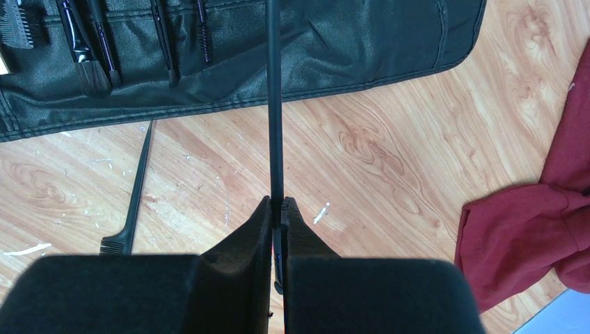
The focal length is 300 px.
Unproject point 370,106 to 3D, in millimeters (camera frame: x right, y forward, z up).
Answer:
(69, 263, 52)

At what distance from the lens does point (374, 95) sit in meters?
0.260

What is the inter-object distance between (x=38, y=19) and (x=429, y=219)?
0.370 metres

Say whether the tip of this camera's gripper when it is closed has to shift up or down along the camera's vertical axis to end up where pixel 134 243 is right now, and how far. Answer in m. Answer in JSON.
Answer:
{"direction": "down", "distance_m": 0.048}

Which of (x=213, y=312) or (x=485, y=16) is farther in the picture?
(x=485, y=16)

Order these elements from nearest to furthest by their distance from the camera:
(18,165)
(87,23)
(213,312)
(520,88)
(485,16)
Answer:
(213,312)
(87,23)
(18,165)
(485,16)
(520,88)

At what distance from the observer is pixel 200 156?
24.6 cm

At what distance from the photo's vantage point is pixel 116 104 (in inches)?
8.47

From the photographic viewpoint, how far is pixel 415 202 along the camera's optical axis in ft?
1.019

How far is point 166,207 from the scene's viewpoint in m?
0.255

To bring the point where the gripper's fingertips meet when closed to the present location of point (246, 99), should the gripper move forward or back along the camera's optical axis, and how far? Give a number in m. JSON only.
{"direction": "forward", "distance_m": 0.085}

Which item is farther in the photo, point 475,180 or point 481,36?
point 475,180

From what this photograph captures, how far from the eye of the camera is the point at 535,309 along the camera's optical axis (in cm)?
42.5

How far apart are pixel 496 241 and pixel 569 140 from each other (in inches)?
5.18

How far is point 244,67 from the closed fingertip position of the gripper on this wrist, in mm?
123

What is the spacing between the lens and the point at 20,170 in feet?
0.725

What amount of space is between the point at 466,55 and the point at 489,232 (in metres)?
0.202

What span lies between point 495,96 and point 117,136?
33.7cm

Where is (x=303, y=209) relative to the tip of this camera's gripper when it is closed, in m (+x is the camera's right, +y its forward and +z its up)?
(0.016, 0.136, -0.023)

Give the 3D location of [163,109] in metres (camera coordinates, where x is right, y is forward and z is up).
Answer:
(-0.097, 0.225, 0.042)

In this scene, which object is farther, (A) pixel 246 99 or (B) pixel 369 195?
(B) pixel 369 195

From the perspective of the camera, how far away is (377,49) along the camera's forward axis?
23.7 centimetres

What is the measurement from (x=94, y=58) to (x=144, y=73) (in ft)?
0.102

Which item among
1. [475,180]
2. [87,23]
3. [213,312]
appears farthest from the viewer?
[475,180]

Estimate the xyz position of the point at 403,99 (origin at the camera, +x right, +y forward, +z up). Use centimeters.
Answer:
(10.0, 26.7, 5.9)

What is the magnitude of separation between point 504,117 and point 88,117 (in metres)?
0.369

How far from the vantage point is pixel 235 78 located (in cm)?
22.5
